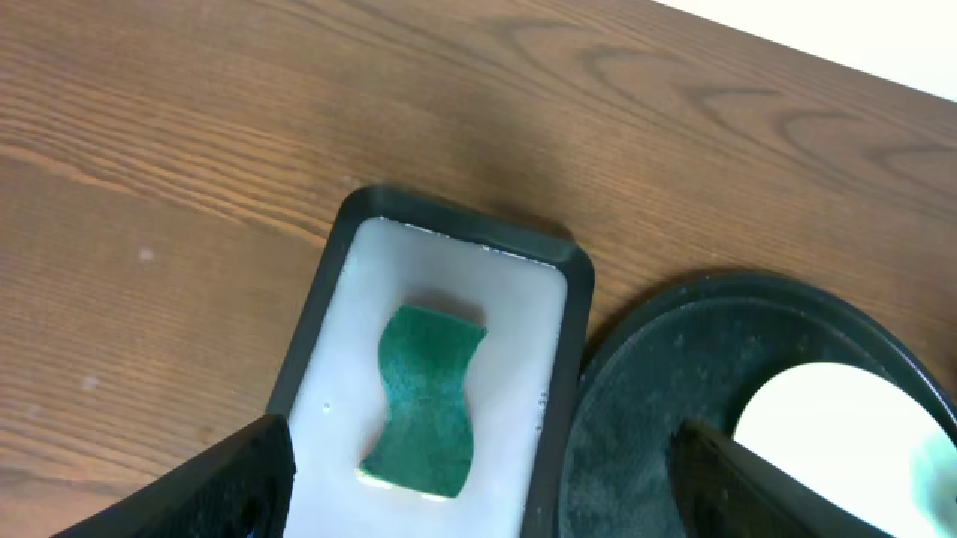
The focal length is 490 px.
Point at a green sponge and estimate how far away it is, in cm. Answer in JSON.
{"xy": [420, 458], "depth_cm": 30.5}
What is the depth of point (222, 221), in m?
0.361
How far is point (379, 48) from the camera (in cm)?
42.7
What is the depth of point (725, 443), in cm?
7.9
